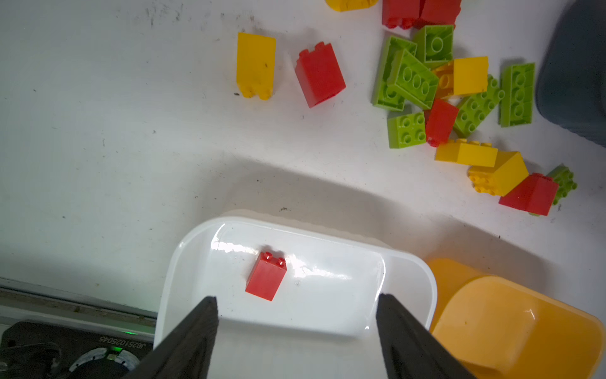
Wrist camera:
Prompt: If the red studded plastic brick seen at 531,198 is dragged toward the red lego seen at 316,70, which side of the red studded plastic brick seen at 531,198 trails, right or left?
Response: Right

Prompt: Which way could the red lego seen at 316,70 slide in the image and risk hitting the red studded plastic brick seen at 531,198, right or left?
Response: Right

